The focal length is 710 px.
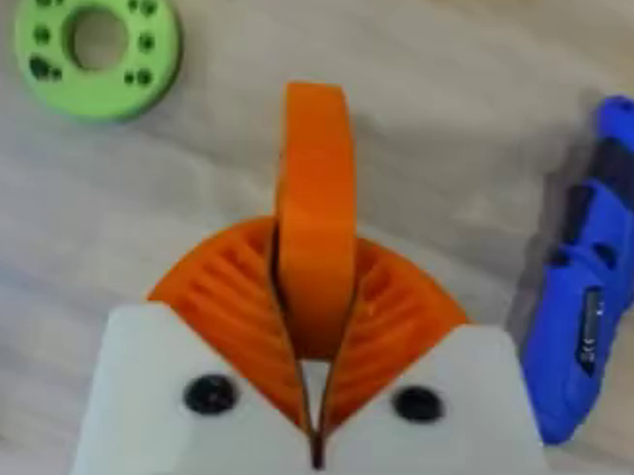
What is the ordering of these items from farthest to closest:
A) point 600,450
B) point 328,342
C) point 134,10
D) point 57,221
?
1. point 600,450
2. point 57,221
3. point 134,10
4. point 328,342

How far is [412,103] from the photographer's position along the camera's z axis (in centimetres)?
42.6

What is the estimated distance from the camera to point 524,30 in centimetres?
42.4

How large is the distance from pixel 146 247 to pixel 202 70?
4.36 inches

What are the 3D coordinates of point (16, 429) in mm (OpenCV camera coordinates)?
(-183, 117, 433)

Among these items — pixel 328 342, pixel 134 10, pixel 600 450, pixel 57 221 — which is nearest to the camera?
pixel 328 342

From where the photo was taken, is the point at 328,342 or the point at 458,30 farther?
the point at 458,30

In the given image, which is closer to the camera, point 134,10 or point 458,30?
point 134,10

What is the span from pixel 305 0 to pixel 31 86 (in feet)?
0.535

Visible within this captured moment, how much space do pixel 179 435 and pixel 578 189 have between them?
343mm

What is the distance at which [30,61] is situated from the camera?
0.385 metres

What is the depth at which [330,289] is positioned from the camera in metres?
0.177

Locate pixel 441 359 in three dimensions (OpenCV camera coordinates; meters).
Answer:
(0.026, 0.026, 0.153)

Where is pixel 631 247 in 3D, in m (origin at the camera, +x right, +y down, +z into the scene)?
(0.178, 0.005, 0.407)

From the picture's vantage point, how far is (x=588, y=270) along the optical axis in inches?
16.03

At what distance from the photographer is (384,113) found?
1.396 ft

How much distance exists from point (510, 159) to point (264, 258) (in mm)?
292

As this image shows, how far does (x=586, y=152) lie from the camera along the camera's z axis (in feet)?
1.436

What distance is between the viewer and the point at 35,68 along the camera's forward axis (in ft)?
1.269

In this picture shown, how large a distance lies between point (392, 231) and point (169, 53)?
0.169 metres

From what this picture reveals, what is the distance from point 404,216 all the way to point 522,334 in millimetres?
107

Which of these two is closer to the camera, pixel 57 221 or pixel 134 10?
pixel 134 10

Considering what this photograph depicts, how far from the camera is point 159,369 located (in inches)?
5.69
